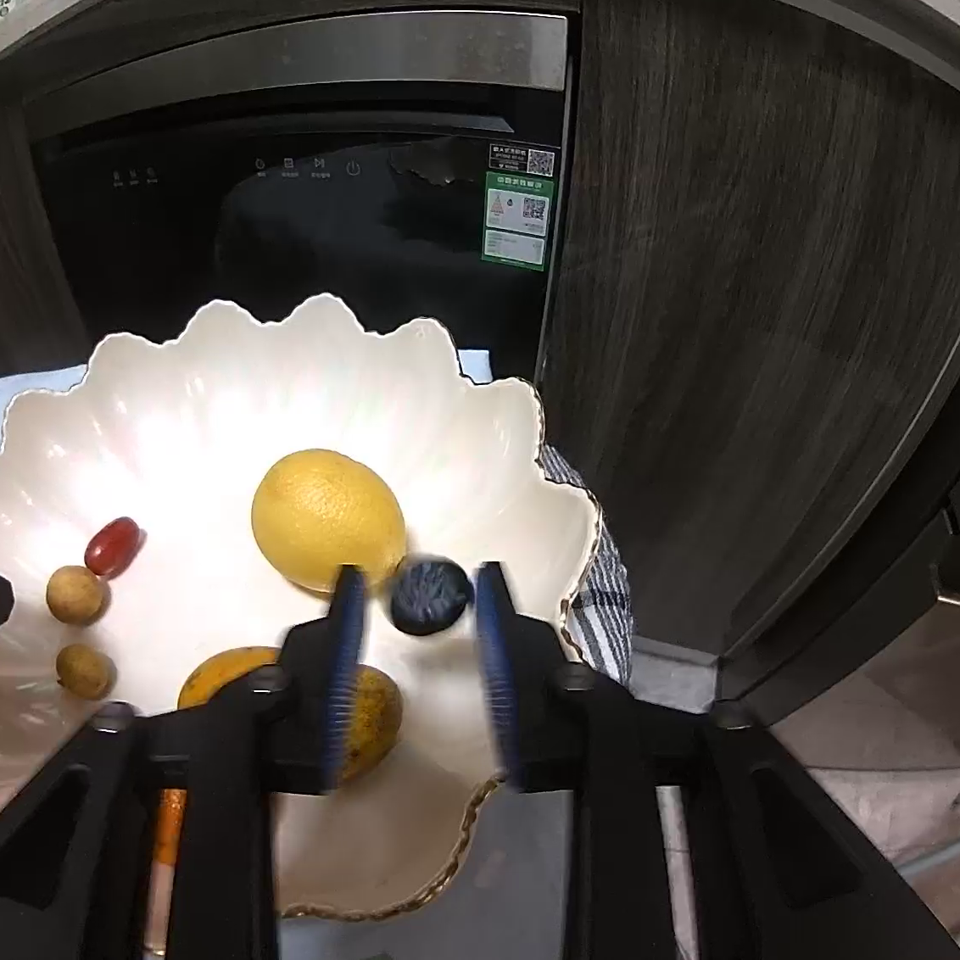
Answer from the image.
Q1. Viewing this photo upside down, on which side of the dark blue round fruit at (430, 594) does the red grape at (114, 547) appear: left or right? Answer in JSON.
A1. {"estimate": "right"}

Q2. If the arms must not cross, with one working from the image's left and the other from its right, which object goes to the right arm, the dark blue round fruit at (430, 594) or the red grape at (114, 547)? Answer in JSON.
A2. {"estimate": "the dark blue round fruit"}

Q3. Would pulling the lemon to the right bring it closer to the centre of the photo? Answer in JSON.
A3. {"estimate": "yes"}

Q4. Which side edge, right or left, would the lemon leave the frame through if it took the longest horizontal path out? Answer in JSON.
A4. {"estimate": "right"}

